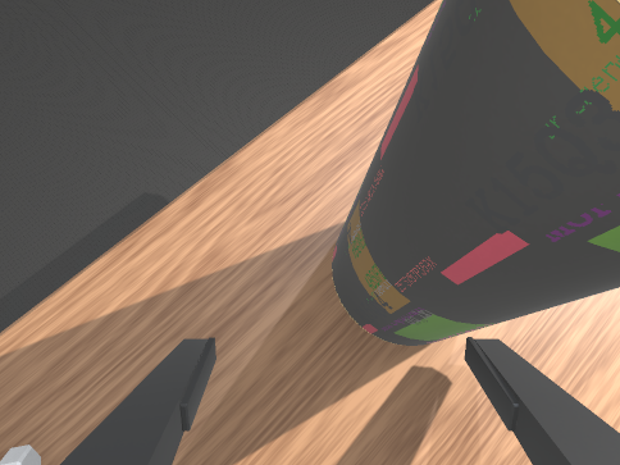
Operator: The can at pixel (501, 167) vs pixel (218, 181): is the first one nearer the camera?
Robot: yes
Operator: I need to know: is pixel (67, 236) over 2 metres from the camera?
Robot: no
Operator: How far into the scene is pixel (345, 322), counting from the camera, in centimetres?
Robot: I'd estimate 15.1 centimetres.
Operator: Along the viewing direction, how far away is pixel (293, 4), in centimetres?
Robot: About 137.7 centimetres.
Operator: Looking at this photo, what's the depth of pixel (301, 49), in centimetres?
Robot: 131.7 centimetres.
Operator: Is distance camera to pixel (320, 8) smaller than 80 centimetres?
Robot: no
